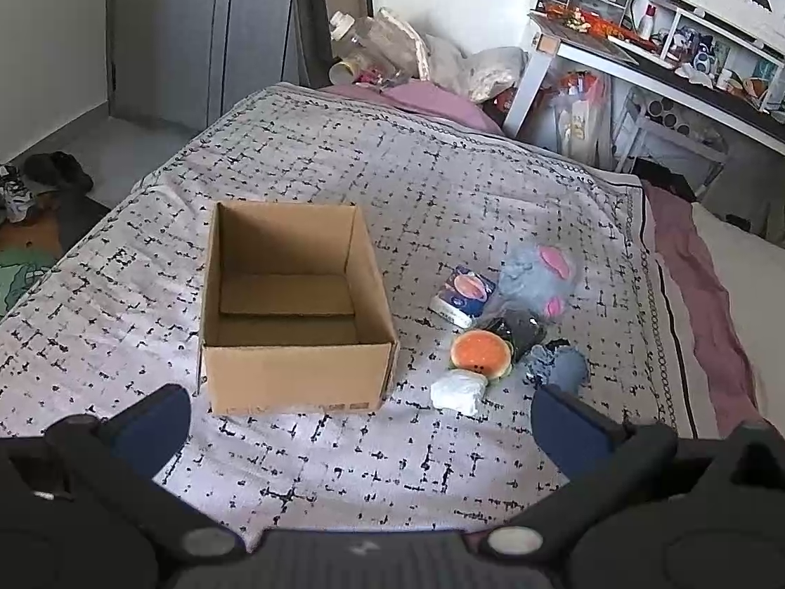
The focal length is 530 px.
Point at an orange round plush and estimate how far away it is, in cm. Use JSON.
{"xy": [480, 351], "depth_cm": 49.0}
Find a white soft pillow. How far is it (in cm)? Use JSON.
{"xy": [781, 315], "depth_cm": 70.0}
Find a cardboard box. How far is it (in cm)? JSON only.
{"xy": [296, 319], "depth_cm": 53.5}
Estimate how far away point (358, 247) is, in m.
0.54
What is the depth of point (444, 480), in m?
0.41
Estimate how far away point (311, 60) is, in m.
1.11
